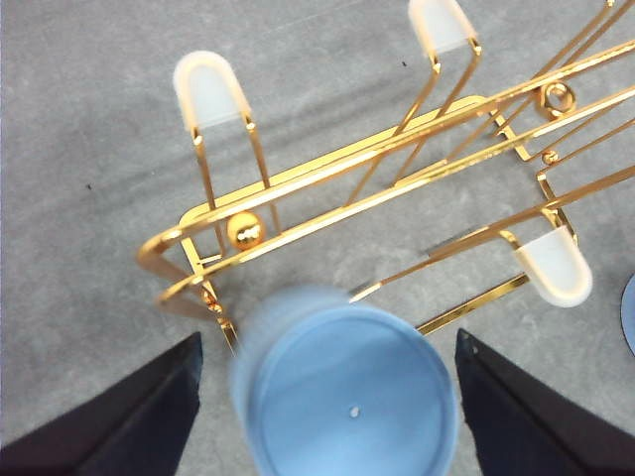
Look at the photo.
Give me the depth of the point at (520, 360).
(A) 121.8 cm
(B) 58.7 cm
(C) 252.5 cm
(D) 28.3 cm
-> (D) 28.3 cm
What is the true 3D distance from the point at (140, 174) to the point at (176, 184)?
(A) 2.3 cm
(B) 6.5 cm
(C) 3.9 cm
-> (A) 2.3 cm
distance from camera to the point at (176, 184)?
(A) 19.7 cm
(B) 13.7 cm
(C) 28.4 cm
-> (C) 28.4 cm
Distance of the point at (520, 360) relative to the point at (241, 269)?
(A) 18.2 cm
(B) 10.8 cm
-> (A) 18.2 cm
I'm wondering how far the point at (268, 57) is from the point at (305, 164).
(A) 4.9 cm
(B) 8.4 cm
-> (B) 8.4 cm
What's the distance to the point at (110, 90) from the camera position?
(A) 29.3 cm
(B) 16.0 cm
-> (A) 29.3 cm
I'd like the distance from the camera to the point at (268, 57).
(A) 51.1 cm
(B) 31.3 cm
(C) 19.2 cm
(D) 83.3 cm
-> (B) 31.3 cm
